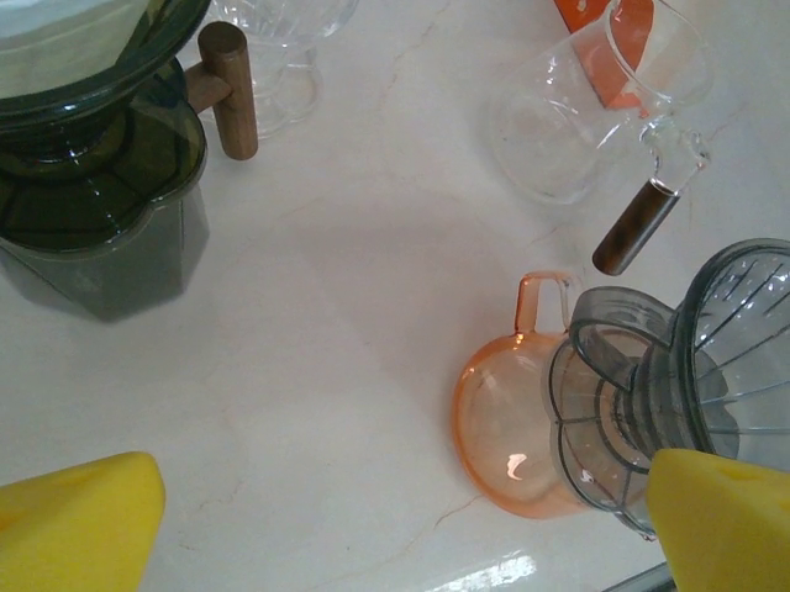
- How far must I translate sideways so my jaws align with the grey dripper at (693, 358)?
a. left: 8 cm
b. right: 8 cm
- b
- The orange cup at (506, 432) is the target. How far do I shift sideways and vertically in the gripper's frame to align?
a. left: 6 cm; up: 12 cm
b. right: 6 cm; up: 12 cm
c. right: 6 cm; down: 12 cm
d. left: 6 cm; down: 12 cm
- c
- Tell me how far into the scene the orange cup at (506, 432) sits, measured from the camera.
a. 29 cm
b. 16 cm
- a
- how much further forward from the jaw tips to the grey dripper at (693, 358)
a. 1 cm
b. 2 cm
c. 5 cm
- c
